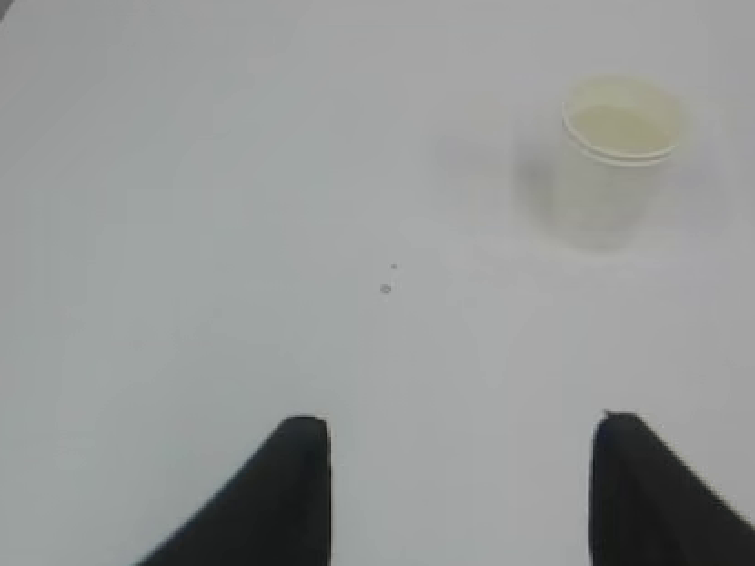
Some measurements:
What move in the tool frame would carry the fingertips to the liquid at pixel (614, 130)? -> Right: 9.2 centimeters; down: 5.0 centimeters; forward: 40.5 centimeters
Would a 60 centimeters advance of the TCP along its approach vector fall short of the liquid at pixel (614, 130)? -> Nope
